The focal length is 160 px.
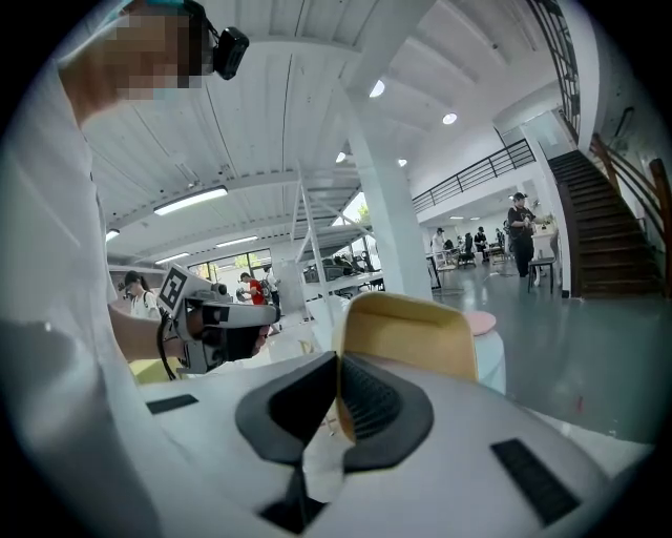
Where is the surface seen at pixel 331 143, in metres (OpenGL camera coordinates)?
(-0.097, 1.773, -1.836)

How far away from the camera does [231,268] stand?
479.9 centimetres

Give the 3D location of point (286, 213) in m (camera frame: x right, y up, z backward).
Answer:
(-1.392, 1.545, -3.968)

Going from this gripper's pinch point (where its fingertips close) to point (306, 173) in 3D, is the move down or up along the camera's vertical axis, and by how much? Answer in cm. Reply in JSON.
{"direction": "up", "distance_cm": 78.2}

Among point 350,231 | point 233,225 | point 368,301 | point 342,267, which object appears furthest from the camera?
point 233,225

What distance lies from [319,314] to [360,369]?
1930 millimetres

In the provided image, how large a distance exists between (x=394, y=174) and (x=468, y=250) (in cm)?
466.8

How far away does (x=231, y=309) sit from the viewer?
17.6 centimetres

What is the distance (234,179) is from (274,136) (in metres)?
1.04

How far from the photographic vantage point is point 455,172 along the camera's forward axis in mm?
4432

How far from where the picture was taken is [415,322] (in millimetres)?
150

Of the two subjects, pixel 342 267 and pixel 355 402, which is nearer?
pixel 355 402

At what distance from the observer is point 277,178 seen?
2.26 m

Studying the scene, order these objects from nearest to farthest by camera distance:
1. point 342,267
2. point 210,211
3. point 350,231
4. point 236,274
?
point 350,231 < point 342,267 < point 210,211 < point 236,274

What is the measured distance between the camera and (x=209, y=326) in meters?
0.17

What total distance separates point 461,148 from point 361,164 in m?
5.84

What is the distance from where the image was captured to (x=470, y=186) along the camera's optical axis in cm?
410.7

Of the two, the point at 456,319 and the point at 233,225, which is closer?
the point at 456,319

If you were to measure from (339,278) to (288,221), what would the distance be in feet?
10.63

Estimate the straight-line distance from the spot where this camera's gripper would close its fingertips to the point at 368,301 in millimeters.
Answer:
52

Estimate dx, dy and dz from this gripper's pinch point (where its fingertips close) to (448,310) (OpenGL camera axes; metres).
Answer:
(0.121, 0.013, -0.036)

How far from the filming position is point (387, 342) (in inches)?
5.60

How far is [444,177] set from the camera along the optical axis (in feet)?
15.94

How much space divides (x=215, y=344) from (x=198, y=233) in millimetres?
5076

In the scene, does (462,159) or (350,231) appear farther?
(462,159)

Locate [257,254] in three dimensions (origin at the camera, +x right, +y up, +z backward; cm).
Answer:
(-265.3, 55.7, -486.8)

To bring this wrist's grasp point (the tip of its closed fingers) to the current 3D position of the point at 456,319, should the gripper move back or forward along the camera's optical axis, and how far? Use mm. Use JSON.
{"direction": "forward", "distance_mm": 37}
